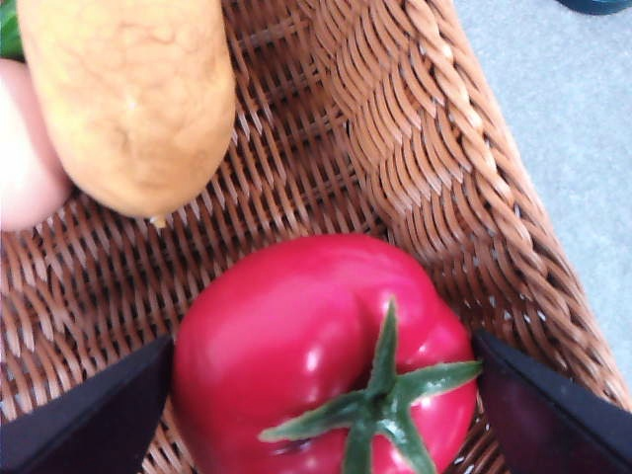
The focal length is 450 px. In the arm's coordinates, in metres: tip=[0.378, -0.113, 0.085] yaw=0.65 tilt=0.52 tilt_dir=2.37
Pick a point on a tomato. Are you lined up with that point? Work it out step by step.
Tomato: at (287, 327)
Going straight down, the gripper lands at: (327, 345)
Gap right in the image ≈ -0.008 m
Gap up in the image ≈ 0.006 m
Image right, in the arm's axes = (cos(yaw), sin(yaw)) = (cos(0.65), sin(0.65)) = (0.796, 0.605)
Image up, in the arm's axes = (-sin(yaw), cos(yaw)) = (-0.605, 0.796)
Move = gap right × image right + gap up × image up = -0.008 × (0.796, 0.605) + 0.006 × (-0.605, 0.796) = (-0.010, 0.000) m
New position = tip + move = (0.378, -0.113) + (-0.010, 0.000) = (0.368, -0.113) m
Length of the move = √((-0.010)² + 0.000²) = 0.010 m
Lined up (within 0.02 m)? 0.010 < 0.02, so yes
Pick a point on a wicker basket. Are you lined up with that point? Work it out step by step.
Wicker basket: at (425, 148)
Going straight down, the gripper lands at: (327, 345)
Gap right in the image ≈ 0.030 m
Gap up in the image ≈ 0.060 m
Image right, in the arm's axes = (cos(yaw), sin(yaw)) = (cos(0.65), sin(0.65)) = (0.796, 0.605)
Image up, in the arm's axes = (-sin(yaw), cos(yaw)) = (-0.605, 0.796)
Move = gap right × image right + gap up × image up = 0.030 × (0.796, 0.605) + 0.060 × (-0.605, 0.796) = (-0.012, 0.066) m
New position = tip + move = (0.378, -0.113) + (-0.012, 0.066) = (0.366, -0.047) m
Length of the move = √((-0.012)² + 0.066²) = 0.067 m
Lined up (within 0.02 m)? 0.067 ≥ 0.02, so no
